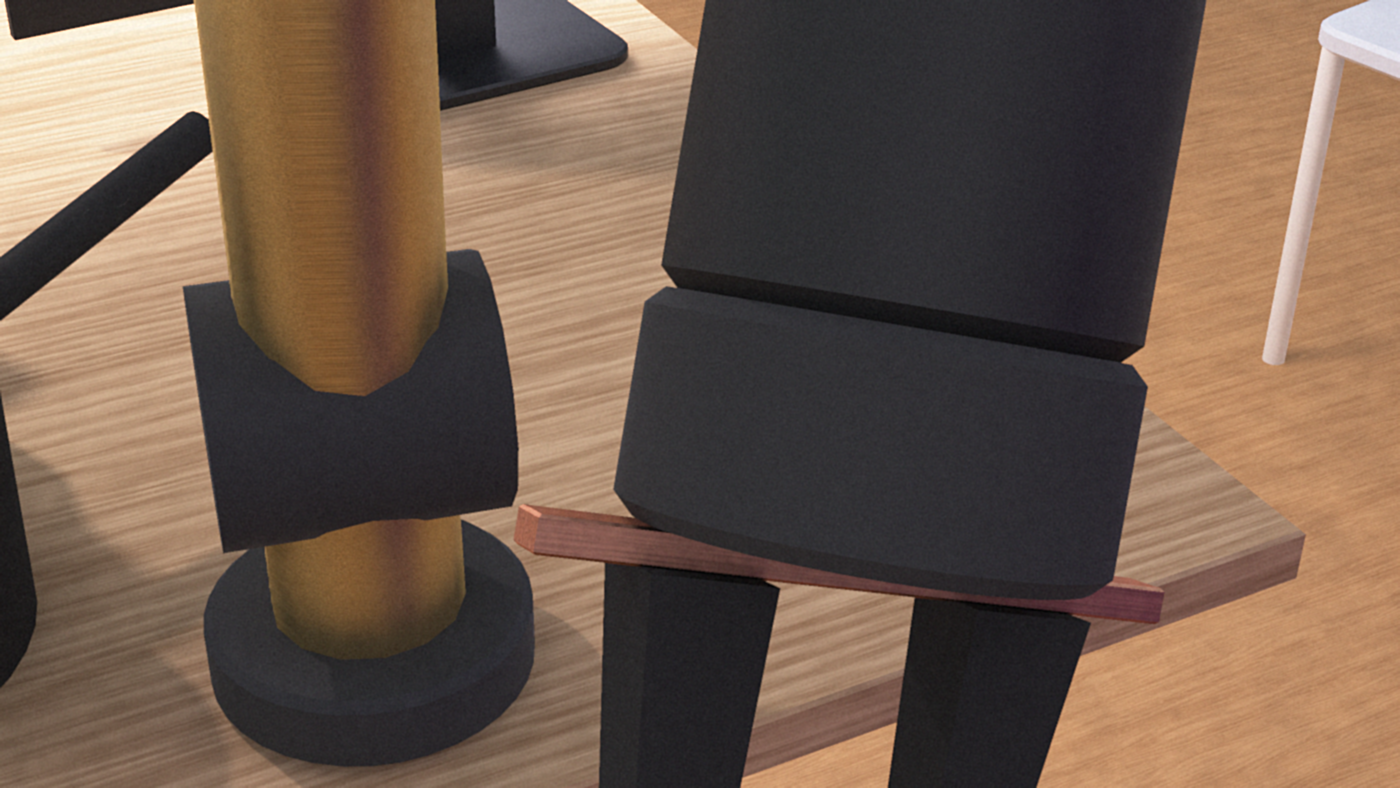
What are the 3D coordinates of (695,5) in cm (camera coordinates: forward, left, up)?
(358.7, 0.8, 68.2)

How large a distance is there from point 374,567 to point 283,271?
5.41 inches

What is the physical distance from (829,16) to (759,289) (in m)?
0.039

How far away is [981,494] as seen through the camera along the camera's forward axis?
0.279 metres

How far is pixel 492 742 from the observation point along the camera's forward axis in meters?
0.827

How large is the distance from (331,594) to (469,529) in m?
0.103

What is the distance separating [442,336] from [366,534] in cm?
8.7

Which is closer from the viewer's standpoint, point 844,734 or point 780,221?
point 780,221

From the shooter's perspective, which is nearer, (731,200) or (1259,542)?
(731,200)

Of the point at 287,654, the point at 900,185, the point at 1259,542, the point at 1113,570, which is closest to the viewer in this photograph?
the point at 900,185

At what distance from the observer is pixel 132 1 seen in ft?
4.123

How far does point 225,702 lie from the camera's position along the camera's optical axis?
0.826m

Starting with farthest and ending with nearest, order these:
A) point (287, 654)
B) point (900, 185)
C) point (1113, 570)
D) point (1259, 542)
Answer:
point (1259, 542) > point (287, 654) > point (1113, 570) > point (900, 185)

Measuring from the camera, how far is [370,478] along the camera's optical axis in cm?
75.5

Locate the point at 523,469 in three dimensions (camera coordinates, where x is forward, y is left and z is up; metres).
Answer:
(0.987, 0.085, -0.037)

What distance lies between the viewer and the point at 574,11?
4.708 ft

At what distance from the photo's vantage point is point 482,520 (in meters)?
0.952

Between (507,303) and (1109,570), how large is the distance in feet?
2.746

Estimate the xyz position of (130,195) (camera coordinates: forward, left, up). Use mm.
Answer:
(945, 264, 92)

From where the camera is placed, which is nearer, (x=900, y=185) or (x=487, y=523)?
(x=900, y=185)

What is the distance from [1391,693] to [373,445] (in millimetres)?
1604

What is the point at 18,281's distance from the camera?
903 mm

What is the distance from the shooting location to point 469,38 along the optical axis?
1.368m
